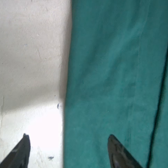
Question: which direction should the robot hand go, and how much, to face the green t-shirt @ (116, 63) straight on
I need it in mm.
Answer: You'd go 64 mm right and 30 mm up.

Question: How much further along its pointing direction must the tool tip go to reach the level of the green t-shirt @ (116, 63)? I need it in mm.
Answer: About 82 mm.

